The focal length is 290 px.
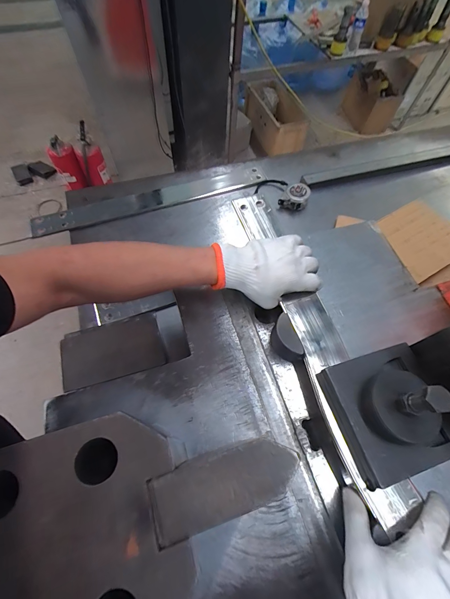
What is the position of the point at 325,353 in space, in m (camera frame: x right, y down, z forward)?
(0.131, 0.070, 0.382)

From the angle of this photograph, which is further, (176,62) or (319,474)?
(176,62)

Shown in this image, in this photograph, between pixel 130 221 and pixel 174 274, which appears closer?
pixel 174 274

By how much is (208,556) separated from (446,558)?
0.22 m

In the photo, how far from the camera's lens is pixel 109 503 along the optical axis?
0.19 meters

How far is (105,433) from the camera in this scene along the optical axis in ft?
0.69

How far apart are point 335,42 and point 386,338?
1897 mm

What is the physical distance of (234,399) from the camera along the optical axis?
0.38 meters

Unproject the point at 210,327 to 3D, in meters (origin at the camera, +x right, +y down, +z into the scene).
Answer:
(-0.021, 0.040, 0.420)

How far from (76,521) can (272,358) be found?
0.910 feet

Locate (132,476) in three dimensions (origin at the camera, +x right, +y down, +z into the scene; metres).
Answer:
(-0.063, 0.121, 0.200)

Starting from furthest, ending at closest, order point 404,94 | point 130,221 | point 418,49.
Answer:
point 404,94, point 418,49, point 130,221

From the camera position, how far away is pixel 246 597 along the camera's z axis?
0.29m

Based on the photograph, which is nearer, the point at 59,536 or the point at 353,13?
the point at 59,536

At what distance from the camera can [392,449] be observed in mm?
318

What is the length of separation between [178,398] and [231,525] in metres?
0.15

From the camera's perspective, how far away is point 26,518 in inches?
7.38

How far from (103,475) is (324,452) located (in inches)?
10.67

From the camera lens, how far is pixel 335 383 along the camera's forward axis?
1.129 ft

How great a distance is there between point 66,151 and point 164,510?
5.943 feet

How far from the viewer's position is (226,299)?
0.45 meters

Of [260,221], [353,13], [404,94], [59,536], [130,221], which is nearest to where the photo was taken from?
[59,536]

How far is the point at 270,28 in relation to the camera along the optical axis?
6.992ft
